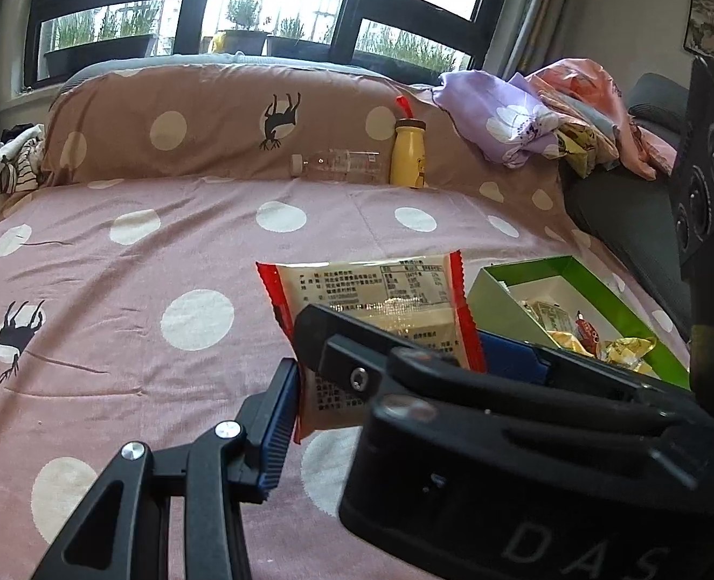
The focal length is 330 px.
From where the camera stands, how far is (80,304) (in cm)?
22.7

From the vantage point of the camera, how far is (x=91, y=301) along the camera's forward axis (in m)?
0.236

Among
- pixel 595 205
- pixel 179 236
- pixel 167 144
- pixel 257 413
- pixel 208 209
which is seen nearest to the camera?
pixel 257 413

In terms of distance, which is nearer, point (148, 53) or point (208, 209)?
point (208, 209)

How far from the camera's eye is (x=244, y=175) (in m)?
0.531

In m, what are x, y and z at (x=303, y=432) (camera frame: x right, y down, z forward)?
(-0.020, 0.053, 0.113)

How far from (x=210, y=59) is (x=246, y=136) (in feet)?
0.636

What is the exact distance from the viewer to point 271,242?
373mm

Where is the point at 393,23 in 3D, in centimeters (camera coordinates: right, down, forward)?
(13.9, -105.0, 98.6)

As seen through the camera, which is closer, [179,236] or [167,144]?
[179,236]

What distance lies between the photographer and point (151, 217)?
351 mm

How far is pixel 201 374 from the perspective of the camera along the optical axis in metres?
0.229

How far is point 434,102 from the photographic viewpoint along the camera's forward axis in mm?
620

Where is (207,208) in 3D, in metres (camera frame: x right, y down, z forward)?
(-0.192, -0.104, 0.386)

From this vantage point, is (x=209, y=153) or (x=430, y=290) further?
(x=209, y=153)

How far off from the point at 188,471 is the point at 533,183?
3.045 feet

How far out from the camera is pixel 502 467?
0.110 feet

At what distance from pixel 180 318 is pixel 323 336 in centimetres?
22.3

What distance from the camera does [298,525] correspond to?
0.160 m

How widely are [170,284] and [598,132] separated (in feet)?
3.151

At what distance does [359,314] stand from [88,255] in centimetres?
33.7

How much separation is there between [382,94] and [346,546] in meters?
0.692

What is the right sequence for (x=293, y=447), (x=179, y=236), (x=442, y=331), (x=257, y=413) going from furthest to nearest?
1. (x=179, y=236)
2. (x=293, y=447)
3. (x=442, y=331)
4. (x=257, y=413)
